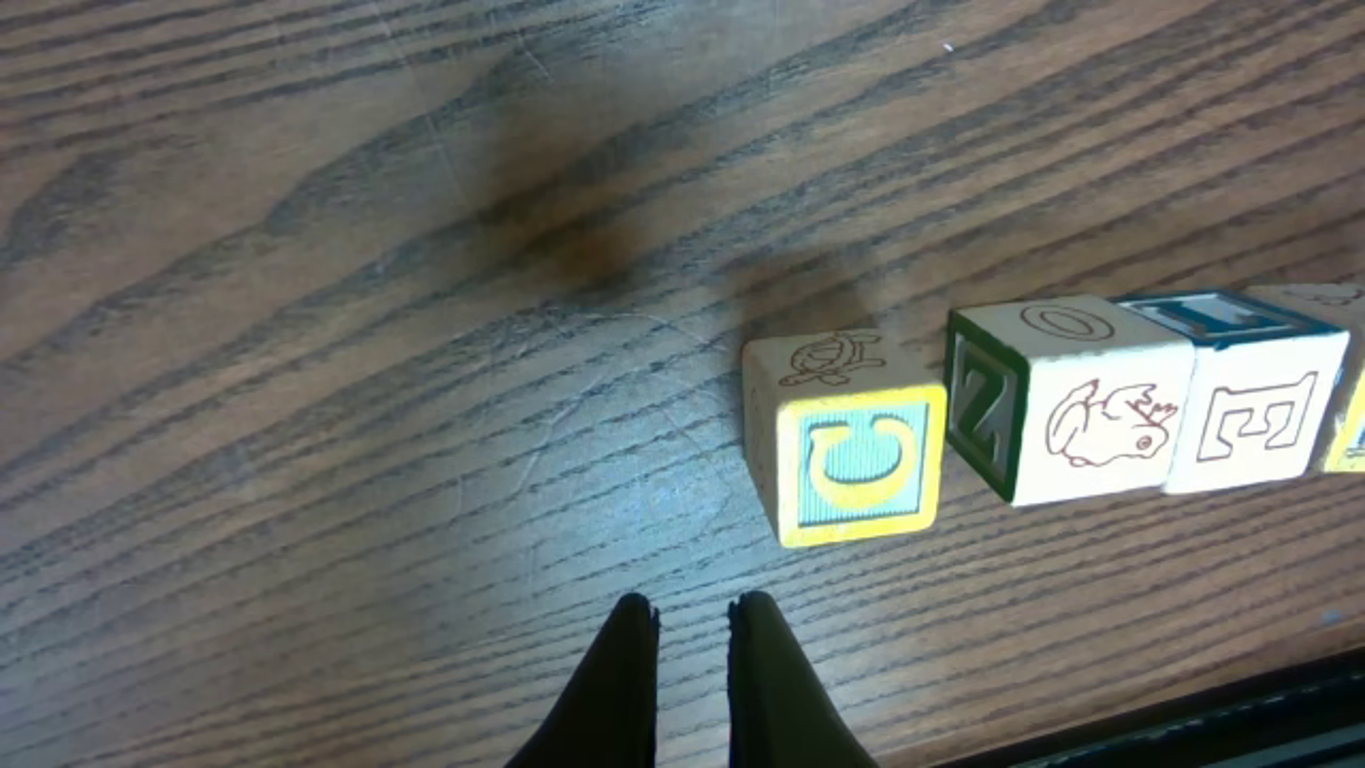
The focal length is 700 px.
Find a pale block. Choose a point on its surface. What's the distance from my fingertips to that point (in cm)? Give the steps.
Where the fingertips would meet: pixel (678, 630), depth: about 9.5 cm
Pale block: pixel (1267, 350), depth: about 12.1 cm
Ahead = object depth - fingertip depth = 12.1 - 9.5 = 2.6 cm
Right of the fingertips: about 10.3 cm
Down from the fingertips: about -4.0 cm
Total distance = sqrt(ahead^2 + right^2 + down^2) = sqrt(2.6^2 + 10.3^2 + (-4.0)^2) = 11.4 cm
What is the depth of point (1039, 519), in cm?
16.8
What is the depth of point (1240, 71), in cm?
13.1
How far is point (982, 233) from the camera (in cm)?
13.8
